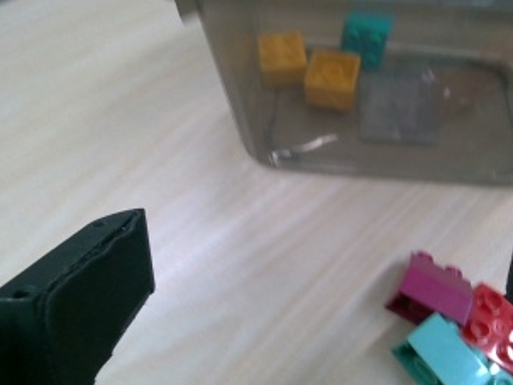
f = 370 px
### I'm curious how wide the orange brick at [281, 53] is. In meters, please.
0.019 m

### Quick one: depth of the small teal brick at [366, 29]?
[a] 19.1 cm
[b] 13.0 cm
b

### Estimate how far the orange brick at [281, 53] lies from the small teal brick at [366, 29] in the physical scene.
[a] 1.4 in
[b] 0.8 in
a

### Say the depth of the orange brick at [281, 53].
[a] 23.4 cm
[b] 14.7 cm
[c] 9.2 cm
b

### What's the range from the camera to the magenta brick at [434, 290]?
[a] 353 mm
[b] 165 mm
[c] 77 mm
b

